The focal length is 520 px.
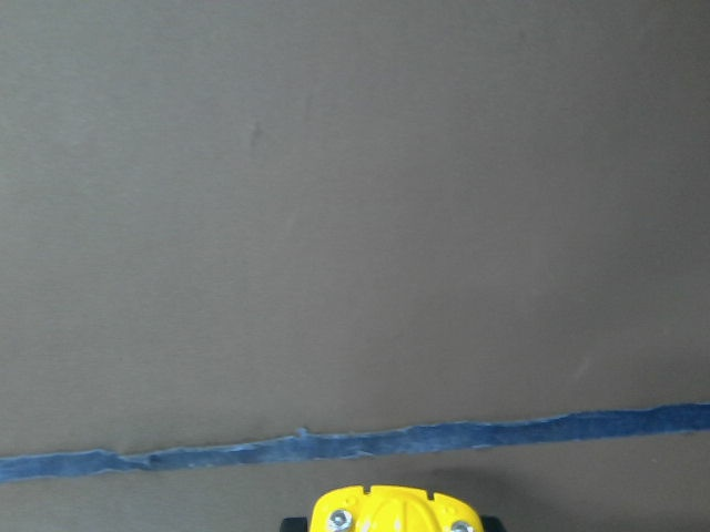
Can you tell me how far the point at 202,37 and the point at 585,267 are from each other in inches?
6.02

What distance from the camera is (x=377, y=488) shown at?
0.144 metres

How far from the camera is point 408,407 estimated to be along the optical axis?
18.2cm

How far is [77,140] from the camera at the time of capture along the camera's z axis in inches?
7.14

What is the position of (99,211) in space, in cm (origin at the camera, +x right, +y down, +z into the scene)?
(-9.1, -2.1, 18.3)

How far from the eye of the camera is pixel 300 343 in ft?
0.598

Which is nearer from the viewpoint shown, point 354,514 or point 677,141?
point 354,514

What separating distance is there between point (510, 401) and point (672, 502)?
0.067 meters

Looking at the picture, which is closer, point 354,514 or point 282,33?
point 354,514

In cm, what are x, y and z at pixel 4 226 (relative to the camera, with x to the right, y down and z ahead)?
(-12.6, -1.5, 18.5)

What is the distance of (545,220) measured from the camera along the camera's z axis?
176mm

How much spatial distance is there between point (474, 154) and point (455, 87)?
24 mm

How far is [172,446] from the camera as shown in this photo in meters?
0.187

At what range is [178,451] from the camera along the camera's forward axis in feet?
0.613

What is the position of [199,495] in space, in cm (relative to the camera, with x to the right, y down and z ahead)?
(-5.7, 8.3, 18.8)

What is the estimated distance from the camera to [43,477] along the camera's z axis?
0.190 m

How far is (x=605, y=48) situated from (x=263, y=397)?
167 mm

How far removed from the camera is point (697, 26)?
16.9 centimetres

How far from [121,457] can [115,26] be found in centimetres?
15.3

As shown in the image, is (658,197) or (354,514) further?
(658,197)

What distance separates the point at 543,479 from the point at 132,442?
0.148 meters
